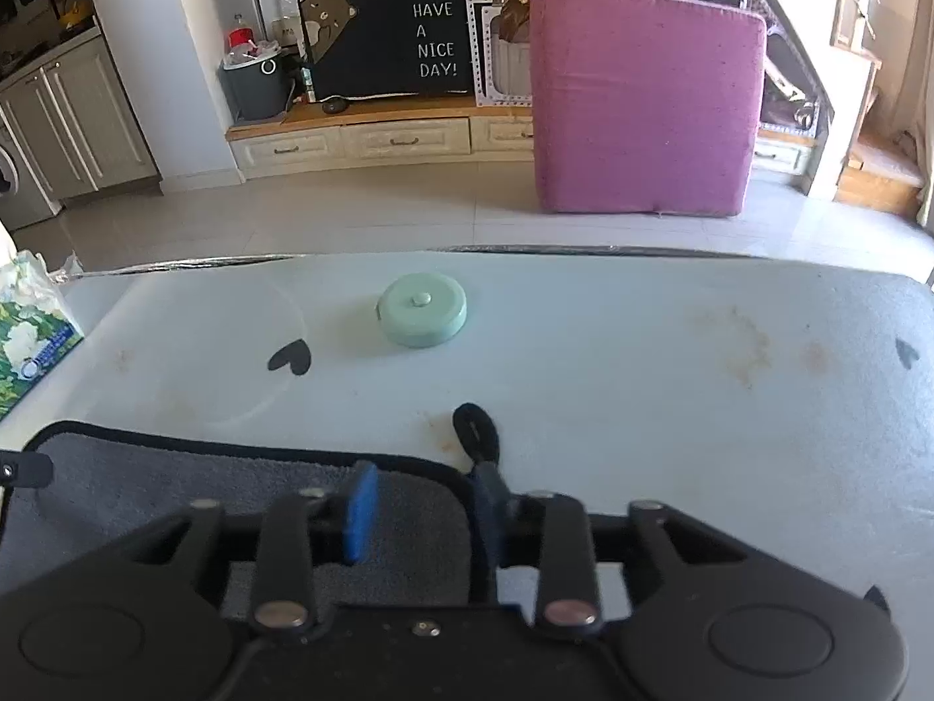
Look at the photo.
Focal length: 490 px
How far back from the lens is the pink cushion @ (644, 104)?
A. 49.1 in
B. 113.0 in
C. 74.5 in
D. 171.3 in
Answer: A. 49.1 in
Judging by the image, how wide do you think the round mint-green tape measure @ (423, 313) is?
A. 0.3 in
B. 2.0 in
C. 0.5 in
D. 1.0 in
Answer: B. 2.0 in
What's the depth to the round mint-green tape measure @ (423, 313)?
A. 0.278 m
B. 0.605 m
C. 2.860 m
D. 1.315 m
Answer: A. 0.278 m
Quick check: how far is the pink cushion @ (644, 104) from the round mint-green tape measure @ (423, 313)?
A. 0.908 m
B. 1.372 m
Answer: B. 1.372 m
